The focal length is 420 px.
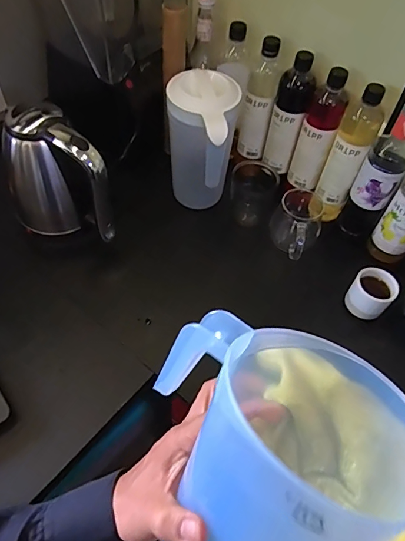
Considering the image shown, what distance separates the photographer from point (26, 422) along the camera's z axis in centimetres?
61.8

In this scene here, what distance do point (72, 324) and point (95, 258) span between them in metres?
0.130

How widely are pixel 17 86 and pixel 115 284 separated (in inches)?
21.90

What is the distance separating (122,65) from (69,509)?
28.22 inches

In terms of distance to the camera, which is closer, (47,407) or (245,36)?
(47,407)

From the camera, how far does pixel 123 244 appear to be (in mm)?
804

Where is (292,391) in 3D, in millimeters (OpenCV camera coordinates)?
(73, 98, 337)

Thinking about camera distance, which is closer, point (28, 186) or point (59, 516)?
point (59, 516)

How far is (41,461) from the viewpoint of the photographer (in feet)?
1.924

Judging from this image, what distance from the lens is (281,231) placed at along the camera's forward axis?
822mm

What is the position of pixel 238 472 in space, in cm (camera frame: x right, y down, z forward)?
(2.2, 12.2, 25.1)

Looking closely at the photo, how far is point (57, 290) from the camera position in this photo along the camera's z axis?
0.743 metres

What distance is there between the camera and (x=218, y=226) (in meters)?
0.856

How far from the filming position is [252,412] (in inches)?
13.32

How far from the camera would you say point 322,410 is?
32.2 cm

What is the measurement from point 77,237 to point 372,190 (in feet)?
1.749

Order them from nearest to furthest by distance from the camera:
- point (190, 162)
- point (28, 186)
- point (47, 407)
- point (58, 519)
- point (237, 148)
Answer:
point (58, 519) → point (47, 407) → point (28, 186) → point (190, 162) → point (237, 148)

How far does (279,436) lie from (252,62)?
2.184 ft

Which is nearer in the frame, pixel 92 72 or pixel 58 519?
pixel 58 519

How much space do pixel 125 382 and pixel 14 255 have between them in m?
0.314

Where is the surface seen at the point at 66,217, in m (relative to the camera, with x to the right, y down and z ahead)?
(-0.244, -0.095, 0.747)

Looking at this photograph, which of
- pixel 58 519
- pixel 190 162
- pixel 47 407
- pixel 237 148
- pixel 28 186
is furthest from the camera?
pixel 237 148

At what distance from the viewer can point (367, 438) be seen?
30.1 centimetres
